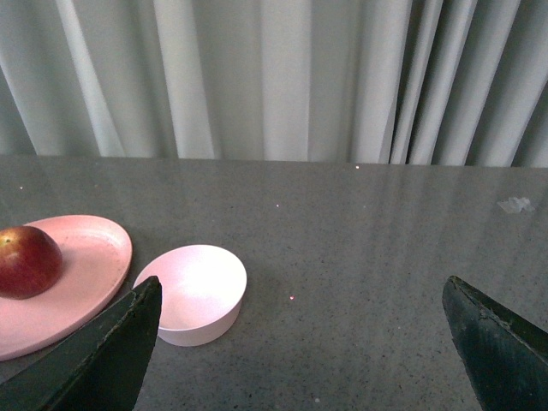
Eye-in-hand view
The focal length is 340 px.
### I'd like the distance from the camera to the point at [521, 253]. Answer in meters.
~0.478 meters

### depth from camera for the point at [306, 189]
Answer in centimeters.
~64.5 centimeters

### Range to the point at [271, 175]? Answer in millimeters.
~698 millimeters

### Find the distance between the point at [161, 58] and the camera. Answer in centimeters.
~66.0 centimeters

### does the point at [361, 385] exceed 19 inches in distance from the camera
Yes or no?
No

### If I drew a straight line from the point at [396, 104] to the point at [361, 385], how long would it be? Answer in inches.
~19.7 inches

